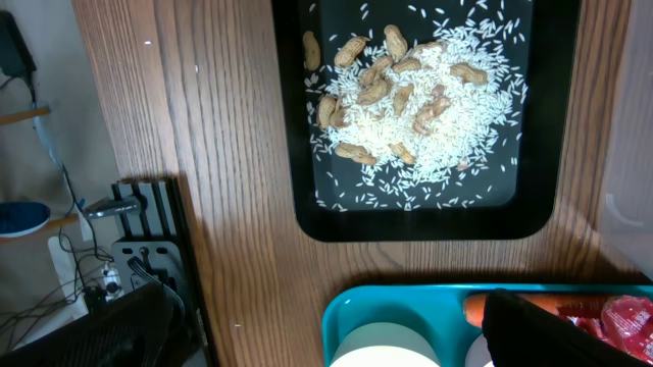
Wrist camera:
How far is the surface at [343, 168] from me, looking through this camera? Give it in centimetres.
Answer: Seen from the camera, the surface at [343, 168] lies at a depth of 28.1 cm.
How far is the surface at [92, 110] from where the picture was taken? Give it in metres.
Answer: From the lens, the surface at [92, 110] is about 1.249 m away.
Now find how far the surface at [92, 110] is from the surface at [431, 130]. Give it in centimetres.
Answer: The Euclidean distance from the surface at [431, 130] to the surface at [92, 110] measures 141.4 cm.
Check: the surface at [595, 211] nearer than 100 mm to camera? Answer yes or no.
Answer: No.
